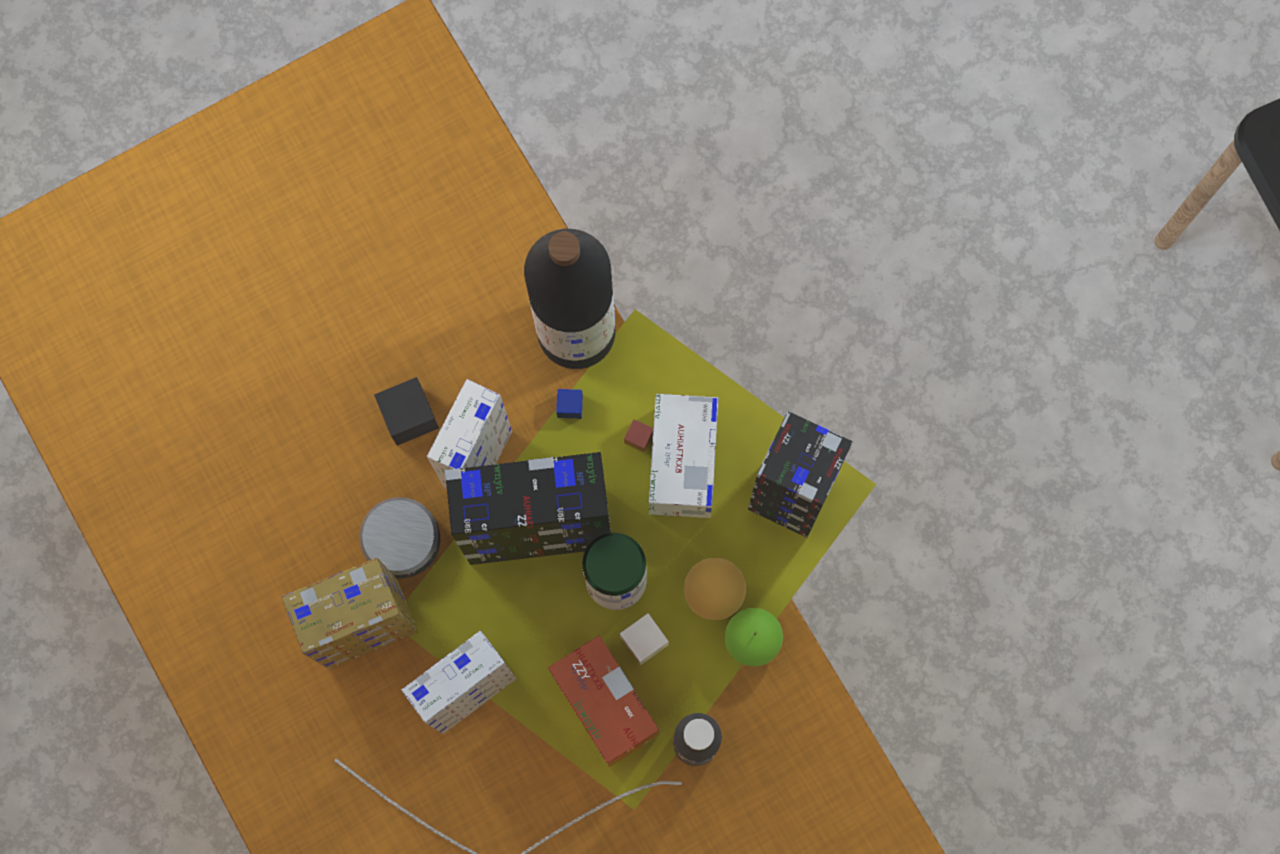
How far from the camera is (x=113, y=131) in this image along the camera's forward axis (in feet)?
10.112

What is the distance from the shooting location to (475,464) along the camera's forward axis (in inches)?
80.65

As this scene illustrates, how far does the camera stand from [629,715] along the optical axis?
2.028 m

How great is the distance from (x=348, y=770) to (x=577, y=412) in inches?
17.97

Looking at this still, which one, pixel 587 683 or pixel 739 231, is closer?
pixel 587 683

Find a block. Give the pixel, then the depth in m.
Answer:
[406,411], 2.131 m

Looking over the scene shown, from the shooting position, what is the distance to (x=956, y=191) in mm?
3051

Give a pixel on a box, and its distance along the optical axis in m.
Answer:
(528, 507), 1.948 m

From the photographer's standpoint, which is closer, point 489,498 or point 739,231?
point 489,498

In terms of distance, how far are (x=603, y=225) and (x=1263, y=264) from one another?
1018 millimetres

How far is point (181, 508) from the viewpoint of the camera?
85.09 inches

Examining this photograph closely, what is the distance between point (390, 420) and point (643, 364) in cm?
28.9

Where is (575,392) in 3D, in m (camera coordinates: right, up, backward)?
(-0.071, 0.038, -2.158)

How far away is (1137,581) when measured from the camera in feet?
9.571

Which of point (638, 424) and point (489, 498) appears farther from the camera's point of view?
point (638, 424)

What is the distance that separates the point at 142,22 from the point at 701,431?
148.0cm

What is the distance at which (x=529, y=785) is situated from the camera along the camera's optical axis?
2.094m

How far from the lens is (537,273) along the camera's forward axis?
6.390ft

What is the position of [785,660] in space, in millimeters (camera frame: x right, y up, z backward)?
(157, -252, -2120)
